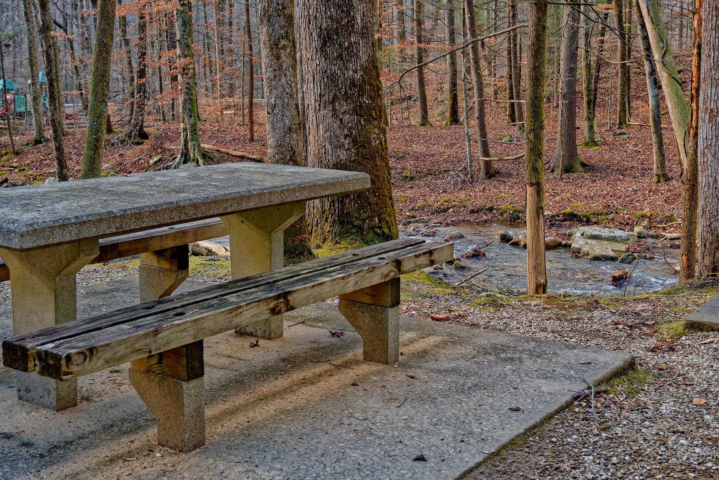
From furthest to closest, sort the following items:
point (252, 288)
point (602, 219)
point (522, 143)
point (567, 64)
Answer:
1. point (522, 143)
2. point (567, 64)
3. point (602, 219)
4. point (252, 288)

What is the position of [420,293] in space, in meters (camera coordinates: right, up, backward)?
(0.51, -0.44, -6.36)

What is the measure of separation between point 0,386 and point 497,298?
361cm

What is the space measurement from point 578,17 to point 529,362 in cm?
1264

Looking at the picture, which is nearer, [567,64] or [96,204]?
[96,204]

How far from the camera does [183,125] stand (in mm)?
15446

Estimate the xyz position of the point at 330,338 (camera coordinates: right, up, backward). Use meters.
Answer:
(-0.17, -0.59, -4.71)

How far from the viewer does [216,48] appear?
79.1ft

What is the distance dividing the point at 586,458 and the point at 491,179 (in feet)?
40.0

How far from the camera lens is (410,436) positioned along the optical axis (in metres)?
3.25

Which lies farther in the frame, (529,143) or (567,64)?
(567,64)

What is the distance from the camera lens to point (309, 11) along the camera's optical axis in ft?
19.8

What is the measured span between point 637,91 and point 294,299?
2701 cm

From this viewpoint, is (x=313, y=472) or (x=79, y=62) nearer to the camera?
(x=313, y=472)

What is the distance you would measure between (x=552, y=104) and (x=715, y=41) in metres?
18.4

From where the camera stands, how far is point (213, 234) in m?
5.10

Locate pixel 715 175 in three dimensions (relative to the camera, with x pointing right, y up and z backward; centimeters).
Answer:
(299, 54, -615)

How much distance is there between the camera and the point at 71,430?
3428mm

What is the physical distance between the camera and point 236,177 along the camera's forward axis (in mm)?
4302

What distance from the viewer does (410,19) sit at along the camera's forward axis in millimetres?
24558

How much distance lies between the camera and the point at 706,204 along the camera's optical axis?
624 cm

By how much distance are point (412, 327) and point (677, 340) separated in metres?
1.66

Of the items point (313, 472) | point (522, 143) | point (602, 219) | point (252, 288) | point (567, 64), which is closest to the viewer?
point (313, 472)
